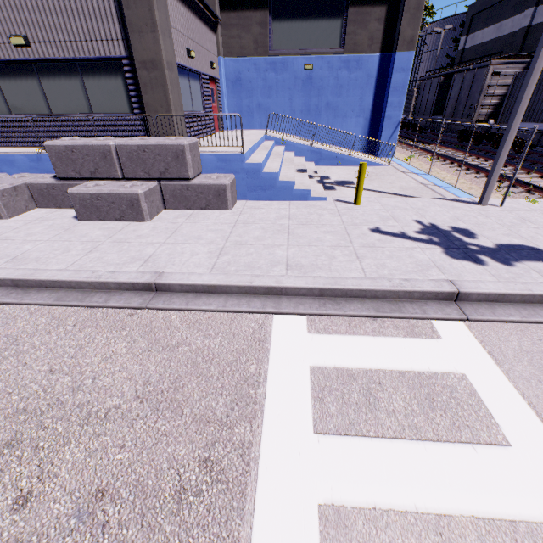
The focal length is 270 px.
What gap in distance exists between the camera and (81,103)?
30.3 ft

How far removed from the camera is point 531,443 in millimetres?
2615

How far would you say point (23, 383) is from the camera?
326 centimetres

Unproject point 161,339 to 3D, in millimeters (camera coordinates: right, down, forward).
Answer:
(-1559, 969, 3852)

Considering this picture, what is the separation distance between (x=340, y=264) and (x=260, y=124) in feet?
47.4

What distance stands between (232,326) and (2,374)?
2881mm

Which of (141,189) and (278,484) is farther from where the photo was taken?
(141,189)

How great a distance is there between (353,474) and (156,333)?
3007 mm

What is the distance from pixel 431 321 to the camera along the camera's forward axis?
4.10 m

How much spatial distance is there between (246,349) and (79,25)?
35.7ft

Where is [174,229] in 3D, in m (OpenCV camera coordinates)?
(-2.39, -1.03, 6.68)

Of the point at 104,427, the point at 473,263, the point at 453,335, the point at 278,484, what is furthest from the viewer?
the point at 473,263

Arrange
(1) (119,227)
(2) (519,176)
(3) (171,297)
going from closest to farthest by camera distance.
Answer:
(3) (171,297) < (1) (119,227) < (2) (519,176)

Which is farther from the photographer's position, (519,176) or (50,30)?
(519,176)

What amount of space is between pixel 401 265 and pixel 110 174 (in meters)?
7.80

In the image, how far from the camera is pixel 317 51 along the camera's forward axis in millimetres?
14461

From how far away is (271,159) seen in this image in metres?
10.2

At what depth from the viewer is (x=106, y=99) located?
30.0 ft

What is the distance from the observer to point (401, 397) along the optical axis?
304 centimetres

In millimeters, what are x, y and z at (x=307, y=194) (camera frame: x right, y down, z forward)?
(1126, -2397, 8477)

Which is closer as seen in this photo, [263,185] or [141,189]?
[141,189]

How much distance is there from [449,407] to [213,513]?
8.36 ft

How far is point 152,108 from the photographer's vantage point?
8.88 m
